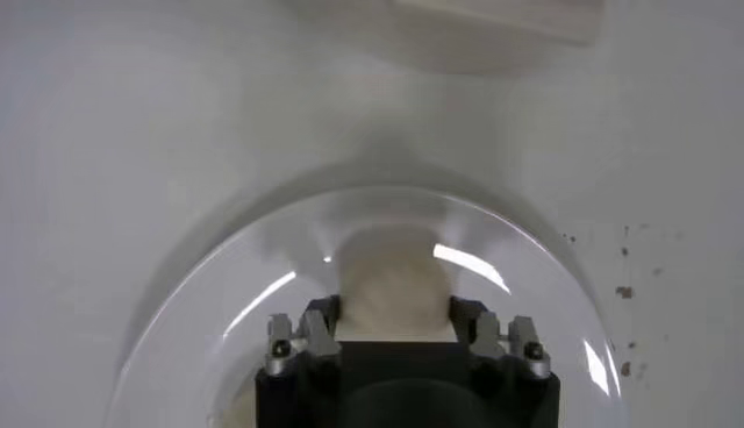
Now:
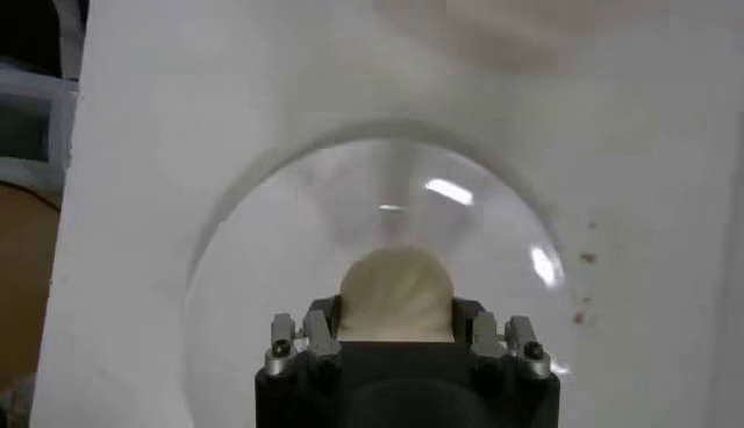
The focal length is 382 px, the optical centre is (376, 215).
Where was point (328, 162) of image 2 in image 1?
[272, 228]
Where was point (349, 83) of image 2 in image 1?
[290, 119]
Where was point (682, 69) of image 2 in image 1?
[702, 42]
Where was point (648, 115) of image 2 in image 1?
[668, 105]
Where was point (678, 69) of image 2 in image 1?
[696, 43]
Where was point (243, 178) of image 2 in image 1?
[169, 261]
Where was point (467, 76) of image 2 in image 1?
[440, 88]
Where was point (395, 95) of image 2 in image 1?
[352, 126]
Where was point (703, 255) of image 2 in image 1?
out of view
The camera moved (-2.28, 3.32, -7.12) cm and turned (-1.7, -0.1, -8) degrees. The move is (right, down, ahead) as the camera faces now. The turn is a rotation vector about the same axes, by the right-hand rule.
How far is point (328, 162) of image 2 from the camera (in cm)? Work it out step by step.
Same point in image 1: (272, 228)
Lens distortion: small
With the camera's turn undone = (272, 228) rotated by (1.7, 0.1, 8) degrees = (273, 202)
Shift in x = 273 - 328 = -55 px
Pixels from centre = 273 - 376 = -103 px
Depth = (focal length × move right - pixels from centre × move ahead) / shift = (382 × (-2.28) - (-103) × (-7.12)) / (-55) = (-870.96 - 733.36) / (-55) = -1604.32 / (-55) = 29.2 cm
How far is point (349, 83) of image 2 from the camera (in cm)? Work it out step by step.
Same point in image 1: (290, 119)
Lens distortion: small
With the camera's turn undone = (290, 119) rotated by (1.7, 0.1, 8) degrees = (305, 96)
Shift in x = 305 - 349 = -44 px
Pixels from centre = 305 - 376 = -71 px
Depth = (focal length × move right - pixels from centre × move ahead) / shift = (382 × (-2.28) - (-71) × (-7.12)) / (-44) = (-870.96 - 505.52) / (-44) = -1376.48 / (-44) = 31.3 cm
